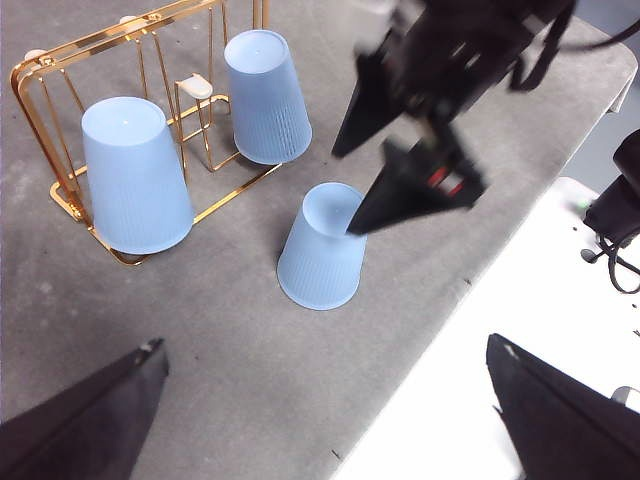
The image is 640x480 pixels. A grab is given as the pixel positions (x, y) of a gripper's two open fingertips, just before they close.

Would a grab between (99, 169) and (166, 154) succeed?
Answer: No

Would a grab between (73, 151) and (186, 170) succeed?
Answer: Yes

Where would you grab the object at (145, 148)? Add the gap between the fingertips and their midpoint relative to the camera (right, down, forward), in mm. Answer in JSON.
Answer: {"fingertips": [[72, 173], [190, 151]], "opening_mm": 86, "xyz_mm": [-148, -60, 349]}

